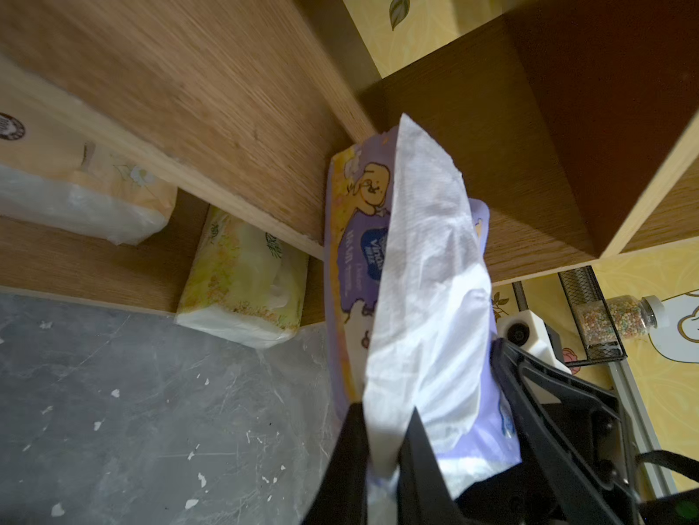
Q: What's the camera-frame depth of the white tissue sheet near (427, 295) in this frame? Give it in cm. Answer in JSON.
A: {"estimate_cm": 9.3}
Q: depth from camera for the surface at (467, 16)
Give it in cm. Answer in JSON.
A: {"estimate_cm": 45.0}
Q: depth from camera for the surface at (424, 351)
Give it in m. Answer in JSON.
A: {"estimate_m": 0.086}
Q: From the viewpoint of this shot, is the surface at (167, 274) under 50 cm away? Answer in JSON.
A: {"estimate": true}
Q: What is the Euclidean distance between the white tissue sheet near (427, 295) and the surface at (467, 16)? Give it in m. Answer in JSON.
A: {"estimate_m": 0.551}
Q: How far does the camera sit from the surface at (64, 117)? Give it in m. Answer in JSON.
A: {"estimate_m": 0.074}
